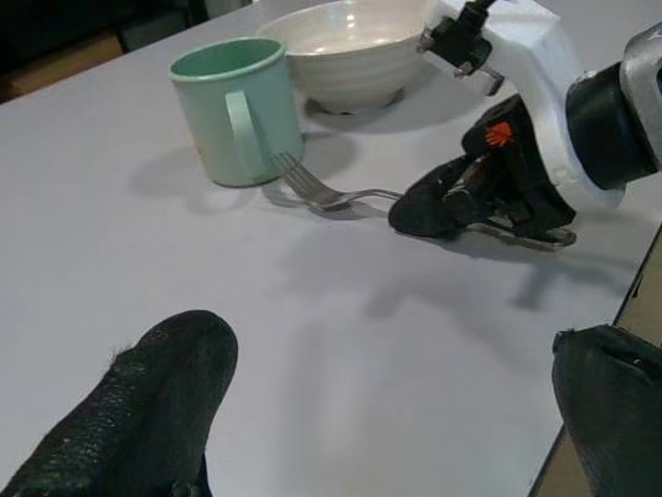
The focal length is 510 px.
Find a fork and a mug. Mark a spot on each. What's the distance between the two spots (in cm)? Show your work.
Fork: at (321, 196), depth ≈ 33.6 cm
Mug: at (237, 110), depth ≈ 31.1 cm
Difference in the image plane ≈ 7.0 cm
Depth difference = 33.6 − 31.1 = 2.5 cm
Straight-line distance = √(difference in the image plane² + depth difference²) = √(7.0² + 2.5²) = 7.4 cm
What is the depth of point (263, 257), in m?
0.302
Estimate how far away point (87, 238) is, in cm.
34.5
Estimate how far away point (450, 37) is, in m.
0.178
